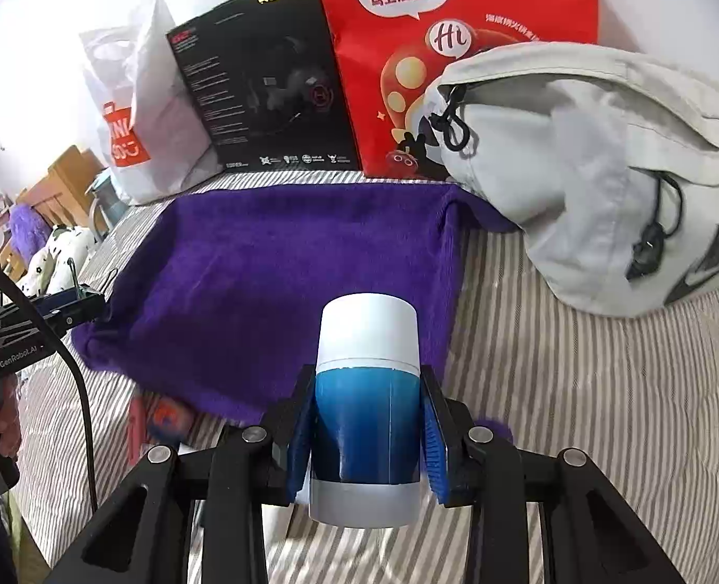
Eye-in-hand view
Q: From where this photo was taken, how far away is the surface at column 381, row 446?
Options: 0.362 meters | 0.225 meters | 0.087 meters | 0.140 meters
A: 0.087 meters
Q: Guess how far the surface at column 482, row 125 is from the lens.
Options: 0.170 meters | 0.044 meters | 0.086 meters | 0.022 meters
A: 0.170 meters
Q: Identify the one closer to the camera: the surface at column 499, row 331 or the surface at column 168, row 458.
Options: the surface at column 499, row 331 | the surface at column 168, row 458
A: the surface at column 168, row 458
Q: Check if the surface at column 272, row 211 is closer to camera than the surface at column 218, row 477.
Options: Yes | No
A: No
Q: Please tell me the depth of the surface at column 131, row 265 as seen from the camera.
Options: 0.290 meters | 0.519 meters
A: 0.290 meters
Q: dist the surface at column 272, row 211 to the surface at column 131, row 265?
Options: 0.451 meters | 0.725 meters | 0.175 meters | 0.281 meters
A: 0.175 meters
